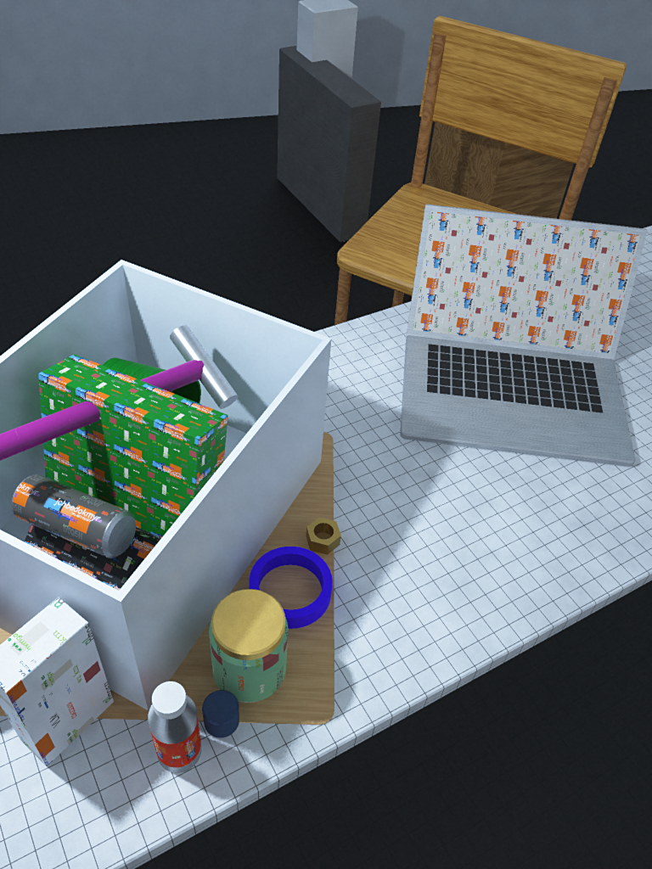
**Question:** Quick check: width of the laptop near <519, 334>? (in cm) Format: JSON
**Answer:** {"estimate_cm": 33.3}

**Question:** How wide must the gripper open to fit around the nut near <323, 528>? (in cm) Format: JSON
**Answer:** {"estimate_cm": 4.2}

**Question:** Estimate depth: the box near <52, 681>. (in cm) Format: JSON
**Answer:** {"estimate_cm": 69.7}

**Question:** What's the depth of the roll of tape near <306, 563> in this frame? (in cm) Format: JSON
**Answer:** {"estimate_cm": 93.7}

